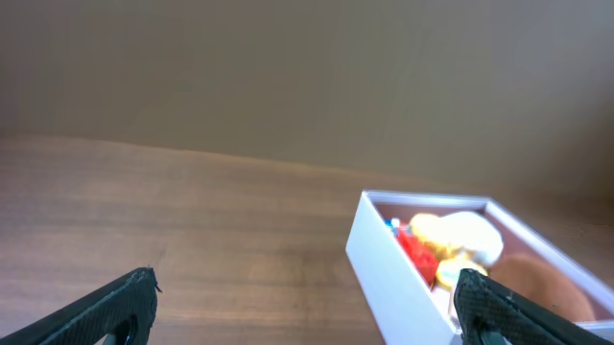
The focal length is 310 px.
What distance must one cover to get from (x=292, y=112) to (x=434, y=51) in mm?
282

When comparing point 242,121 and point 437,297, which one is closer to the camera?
point 437,297

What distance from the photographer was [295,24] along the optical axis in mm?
516

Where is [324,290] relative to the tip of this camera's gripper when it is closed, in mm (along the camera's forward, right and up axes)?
(253, 20, -98)

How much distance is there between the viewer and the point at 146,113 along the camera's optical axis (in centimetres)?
56.2

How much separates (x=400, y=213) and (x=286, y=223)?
159 millimetres

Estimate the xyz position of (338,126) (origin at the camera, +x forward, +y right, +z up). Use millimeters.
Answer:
(616, 60, 92)

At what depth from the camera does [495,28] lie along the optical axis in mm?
552

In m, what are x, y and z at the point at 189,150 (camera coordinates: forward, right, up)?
(0.604, -0.230, 0.044)

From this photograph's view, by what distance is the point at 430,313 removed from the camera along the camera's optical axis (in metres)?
0.237

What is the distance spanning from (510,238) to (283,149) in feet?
1.338

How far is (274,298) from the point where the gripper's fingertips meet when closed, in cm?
25.4

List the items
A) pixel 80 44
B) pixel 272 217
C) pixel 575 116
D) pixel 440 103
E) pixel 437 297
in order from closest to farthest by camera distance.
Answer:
pixel 437 297 → pixel 272 217 → pixel 80 44 → pixel 440 103 → pixel 575 116

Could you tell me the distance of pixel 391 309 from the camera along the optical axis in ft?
0.961

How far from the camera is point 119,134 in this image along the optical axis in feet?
1.889

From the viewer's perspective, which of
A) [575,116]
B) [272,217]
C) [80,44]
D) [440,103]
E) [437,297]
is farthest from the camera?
[575,116]

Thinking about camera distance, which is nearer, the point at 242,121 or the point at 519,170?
the point at 242,121

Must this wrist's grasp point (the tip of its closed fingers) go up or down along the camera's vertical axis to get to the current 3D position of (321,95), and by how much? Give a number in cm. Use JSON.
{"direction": "up", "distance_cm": 17.9}

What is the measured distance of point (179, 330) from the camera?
0.905ft

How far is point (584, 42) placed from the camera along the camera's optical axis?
23.01 inches

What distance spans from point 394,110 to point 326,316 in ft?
1.402

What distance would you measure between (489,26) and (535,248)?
1.336 feet

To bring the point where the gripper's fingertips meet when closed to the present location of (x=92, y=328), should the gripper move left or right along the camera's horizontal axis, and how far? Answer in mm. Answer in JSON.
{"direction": "left", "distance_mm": 47}

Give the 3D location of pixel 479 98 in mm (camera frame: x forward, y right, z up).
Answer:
(617, 342, 150)

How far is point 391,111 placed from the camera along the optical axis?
0.612 metres

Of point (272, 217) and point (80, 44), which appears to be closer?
point (272, 217)

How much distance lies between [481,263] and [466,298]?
1.051ft
